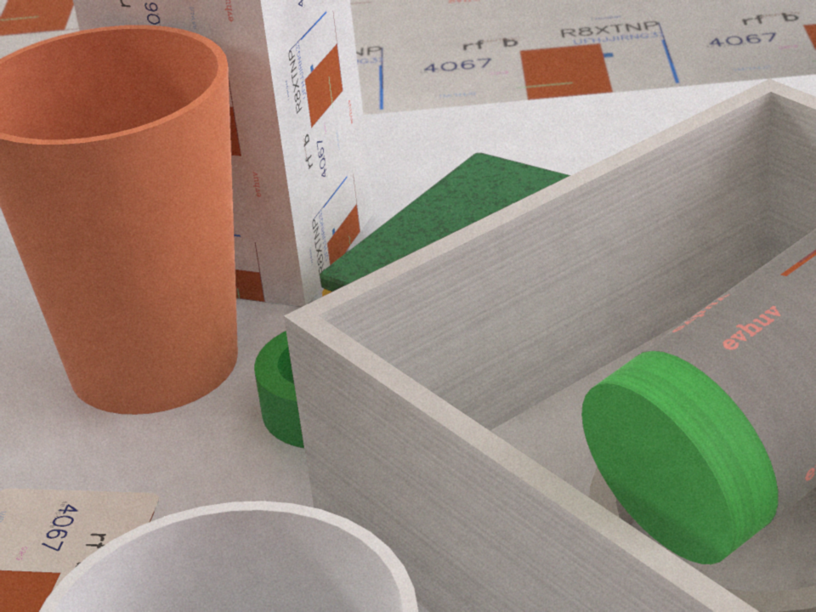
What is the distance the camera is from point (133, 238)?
0.54m

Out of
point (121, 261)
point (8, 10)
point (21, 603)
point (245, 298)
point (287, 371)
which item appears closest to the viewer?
point (21, 603)

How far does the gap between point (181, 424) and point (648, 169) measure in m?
0.17

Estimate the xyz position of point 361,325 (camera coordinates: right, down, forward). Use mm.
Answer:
(-13, 6, 503)

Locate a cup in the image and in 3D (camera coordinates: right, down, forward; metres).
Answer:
(125, 209), at (-0.087, -0.030, 0.534)

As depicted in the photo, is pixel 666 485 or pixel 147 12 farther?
pixel 147 12

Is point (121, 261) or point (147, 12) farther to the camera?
point (147, 12)

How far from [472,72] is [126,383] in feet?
5.59

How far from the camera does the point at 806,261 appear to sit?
42.9 cm

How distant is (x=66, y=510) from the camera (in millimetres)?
546

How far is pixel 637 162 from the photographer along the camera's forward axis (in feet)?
1.81

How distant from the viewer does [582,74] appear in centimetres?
220.8

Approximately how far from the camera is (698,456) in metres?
0.40

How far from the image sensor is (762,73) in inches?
85.22

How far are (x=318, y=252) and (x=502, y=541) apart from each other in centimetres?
21.8

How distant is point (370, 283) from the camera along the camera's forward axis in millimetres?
502

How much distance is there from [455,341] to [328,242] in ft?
0.42

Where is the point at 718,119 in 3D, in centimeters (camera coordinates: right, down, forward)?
(10.1, -6.1, 56.8)
